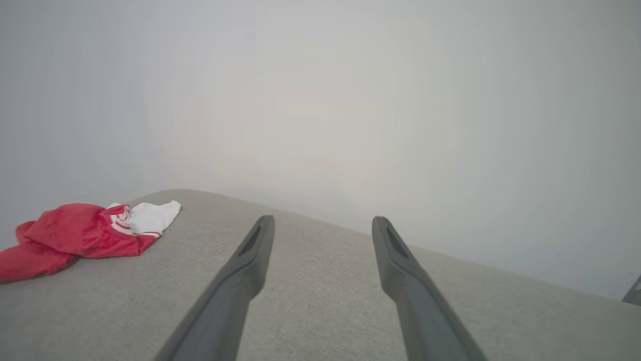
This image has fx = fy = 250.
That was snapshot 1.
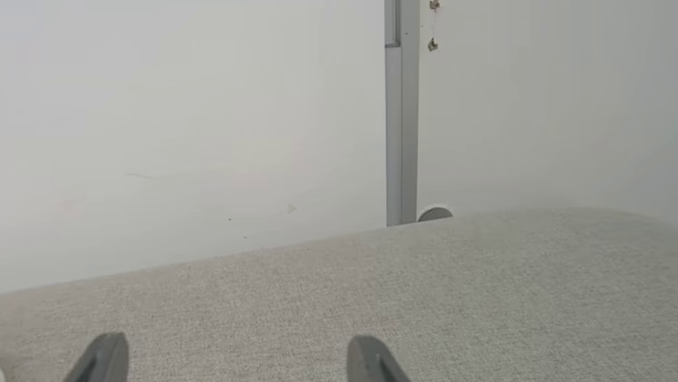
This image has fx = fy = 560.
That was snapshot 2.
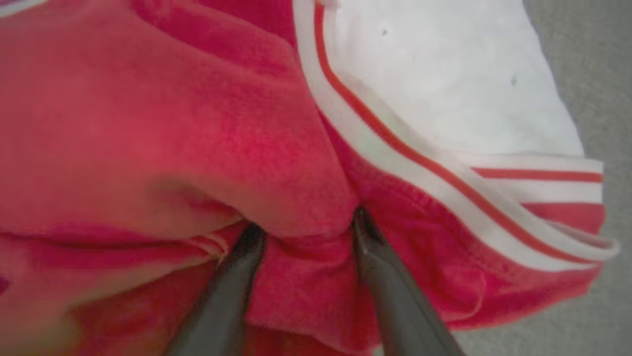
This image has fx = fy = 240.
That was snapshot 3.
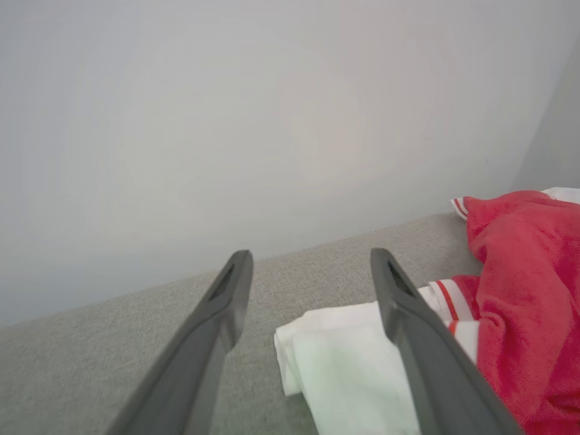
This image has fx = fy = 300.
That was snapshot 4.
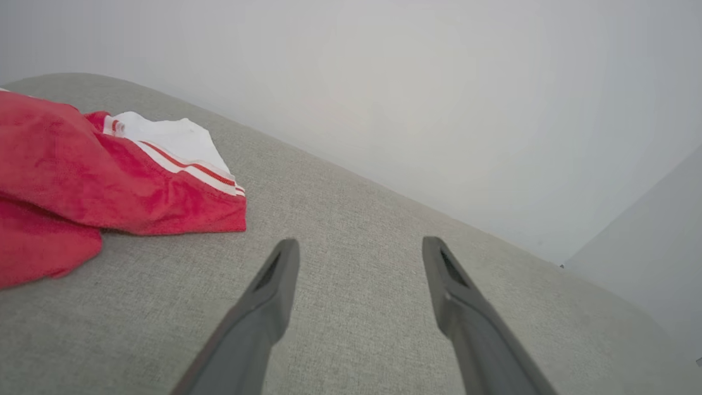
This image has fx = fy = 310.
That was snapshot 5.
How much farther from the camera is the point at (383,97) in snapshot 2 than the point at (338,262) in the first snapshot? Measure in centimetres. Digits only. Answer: 22.1
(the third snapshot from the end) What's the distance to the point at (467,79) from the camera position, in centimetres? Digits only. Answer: 10.4
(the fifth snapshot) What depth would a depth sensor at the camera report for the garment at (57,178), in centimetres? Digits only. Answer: 17.6
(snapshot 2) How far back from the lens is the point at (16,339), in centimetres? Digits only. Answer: 29.2
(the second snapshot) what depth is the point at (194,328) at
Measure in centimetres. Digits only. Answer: 29.0
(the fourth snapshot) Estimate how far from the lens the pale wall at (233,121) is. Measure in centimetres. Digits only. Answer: 31.0
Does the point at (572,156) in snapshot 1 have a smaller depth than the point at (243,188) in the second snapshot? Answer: Yes
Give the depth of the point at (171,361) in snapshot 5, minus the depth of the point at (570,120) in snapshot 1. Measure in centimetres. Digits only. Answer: -17.0
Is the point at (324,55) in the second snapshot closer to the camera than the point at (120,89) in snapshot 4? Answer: No
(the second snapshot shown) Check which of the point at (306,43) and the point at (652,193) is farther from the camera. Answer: point at (652,193)
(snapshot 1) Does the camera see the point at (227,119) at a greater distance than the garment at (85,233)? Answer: Yes
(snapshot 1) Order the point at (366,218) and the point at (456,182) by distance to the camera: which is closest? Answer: point at (456,182)
